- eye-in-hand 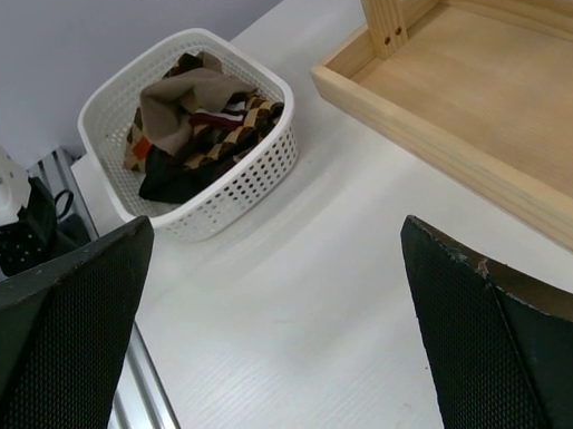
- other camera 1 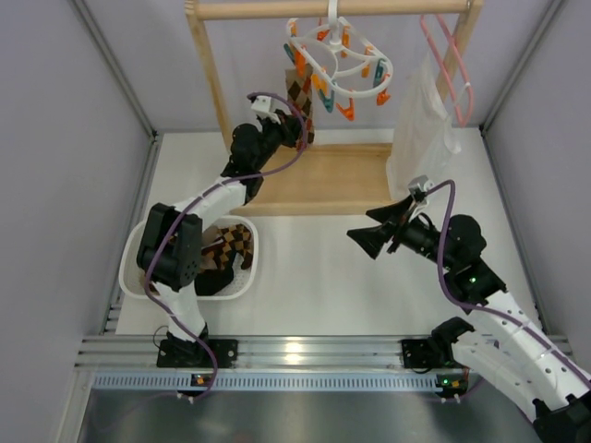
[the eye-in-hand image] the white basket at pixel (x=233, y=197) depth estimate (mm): 480
